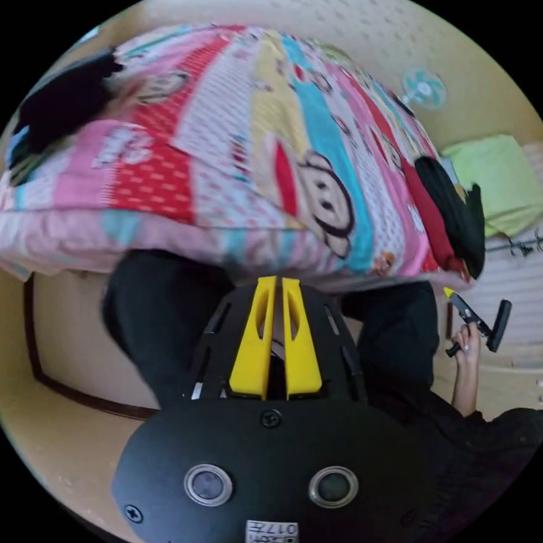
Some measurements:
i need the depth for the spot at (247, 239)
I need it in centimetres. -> 14.2 cm.
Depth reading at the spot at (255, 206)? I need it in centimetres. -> 14.2 cm.
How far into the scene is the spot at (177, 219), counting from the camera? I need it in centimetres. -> 12.0 cm.
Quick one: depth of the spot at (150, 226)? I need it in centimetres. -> 11.3 cm.
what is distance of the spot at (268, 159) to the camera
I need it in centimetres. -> 15.3 cm.
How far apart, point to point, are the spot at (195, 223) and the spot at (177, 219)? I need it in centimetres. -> 1.4 cm.
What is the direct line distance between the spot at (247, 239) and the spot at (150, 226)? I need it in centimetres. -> 7.8 cm.
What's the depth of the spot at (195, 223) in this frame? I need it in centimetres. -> 12.6 cm.
